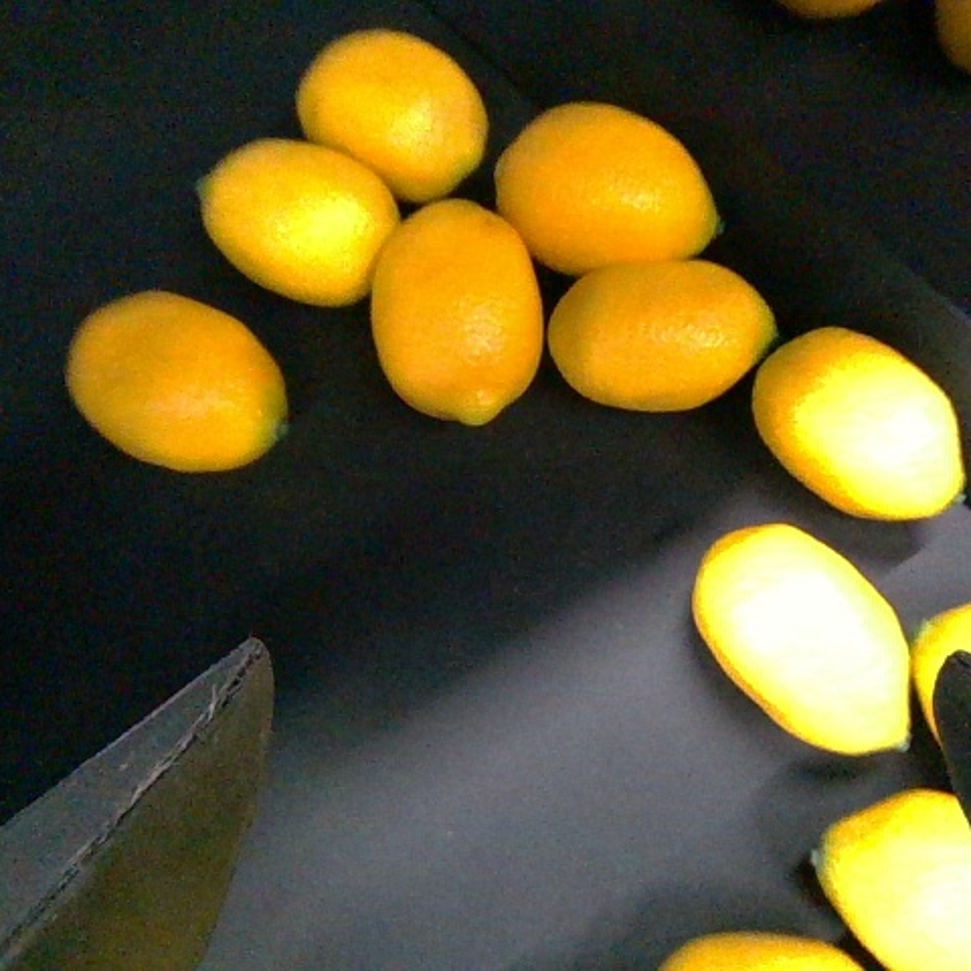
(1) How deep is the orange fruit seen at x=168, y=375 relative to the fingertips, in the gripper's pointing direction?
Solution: Around 19.9 centimetres
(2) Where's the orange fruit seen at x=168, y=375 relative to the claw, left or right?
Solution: Left
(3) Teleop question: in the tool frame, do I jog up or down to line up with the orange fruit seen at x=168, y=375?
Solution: Down
